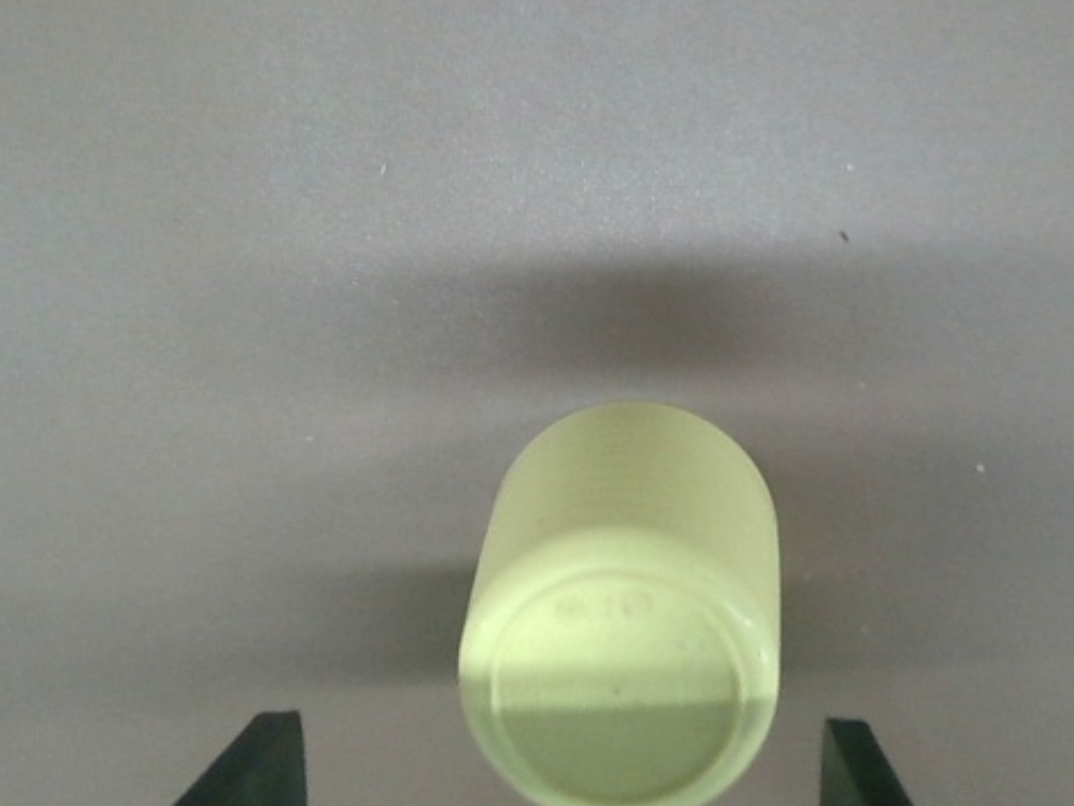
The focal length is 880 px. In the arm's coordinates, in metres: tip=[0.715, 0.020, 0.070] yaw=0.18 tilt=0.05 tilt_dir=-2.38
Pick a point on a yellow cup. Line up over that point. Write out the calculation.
Yellow cup: at (621, 632)
Where the gripper would land: (572, 738)
Gap right in the picture ≈ 0.010 m
Gap up in the picture ≈ 0.027 m
Picture right, in the arm's axes = (cos(yaw), sin(yaw)) = (cos(0.18), sin(0.18)) = (0.984, 0.179)
Picture up, in the arm's axes = (-sin(yaw), cos(yaw)) = (-0.179, 0.984)
Move = gap right × picture right + gap up × picture up = 0.010 × (0.984, 0.179) + 0.027 × (-0.179, 0.984) = (0.005, 0.028) m
New position = tip + move = (0.715, 0.020) + (0.005, 0.028) = (0.720, 0.048) m
Length of the move = √(0.005² + 0.028²) = 0.028 m
Lined up already (within 0.02 m)? 0.028 ≥ 0.02, so no
